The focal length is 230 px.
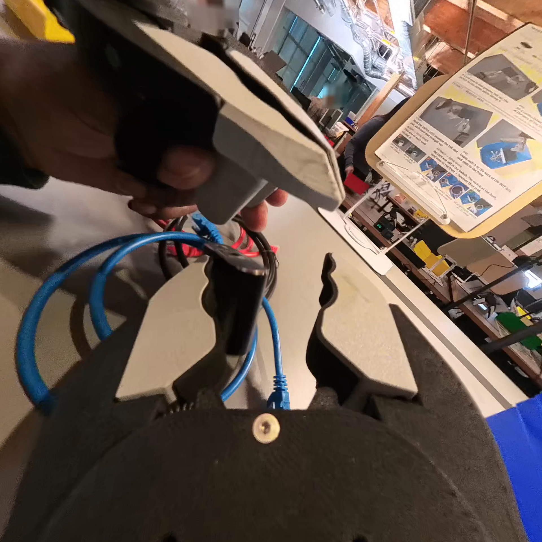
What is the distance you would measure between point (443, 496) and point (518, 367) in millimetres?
2201

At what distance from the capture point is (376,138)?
0.578 metres

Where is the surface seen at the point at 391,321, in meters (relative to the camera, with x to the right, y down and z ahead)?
(0.043, 0.018, 0.082)

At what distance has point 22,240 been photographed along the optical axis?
0.491 feet

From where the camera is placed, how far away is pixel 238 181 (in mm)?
101

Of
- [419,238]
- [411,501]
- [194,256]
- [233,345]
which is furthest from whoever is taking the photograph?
[419,238]

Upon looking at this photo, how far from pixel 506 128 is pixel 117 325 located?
0.734m

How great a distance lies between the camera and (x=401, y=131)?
546 millimetres

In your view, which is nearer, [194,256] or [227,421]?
[227,421]

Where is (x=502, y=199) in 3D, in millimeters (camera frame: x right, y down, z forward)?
(469, -145, 460)

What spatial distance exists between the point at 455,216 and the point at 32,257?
669 mm

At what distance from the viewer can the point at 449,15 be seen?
3.755 meters

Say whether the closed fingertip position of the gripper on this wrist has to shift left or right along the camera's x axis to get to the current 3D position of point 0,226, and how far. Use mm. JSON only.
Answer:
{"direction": "left", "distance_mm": 175}

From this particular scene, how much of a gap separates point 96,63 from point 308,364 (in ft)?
0.423

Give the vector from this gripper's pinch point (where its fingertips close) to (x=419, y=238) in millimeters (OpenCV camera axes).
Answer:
(1288, -274, 1828)

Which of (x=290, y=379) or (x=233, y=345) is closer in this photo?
(x=233, y=345)

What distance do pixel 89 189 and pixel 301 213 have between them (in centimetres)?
36.6

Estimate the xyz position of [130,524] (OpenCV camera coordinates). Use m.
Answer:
(-0.023, 0.042, 0.038)

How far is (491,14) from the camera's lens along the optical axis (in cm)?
316.8

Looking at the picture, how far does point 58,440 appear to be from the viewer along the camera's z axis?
0.051m

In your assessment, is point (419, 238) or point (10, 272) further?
point (419, 238)

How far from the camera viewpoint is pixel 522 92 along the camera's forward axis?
464 mm

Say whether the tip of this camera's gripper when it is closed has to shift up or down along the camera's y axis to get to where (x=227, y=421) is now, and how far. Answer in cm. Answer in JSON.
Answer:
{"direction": "down", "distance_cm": 4.3}

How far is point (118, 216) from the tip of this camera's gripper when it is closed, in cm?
15.7

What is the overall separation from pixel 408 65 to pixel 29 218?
677.9 cm

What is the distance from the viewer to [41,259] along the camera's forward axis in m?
0.149

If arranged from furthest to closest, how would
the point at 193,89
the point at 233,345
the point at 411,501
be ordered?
the point at 233,345, the point at 193,89, the point at 411,501
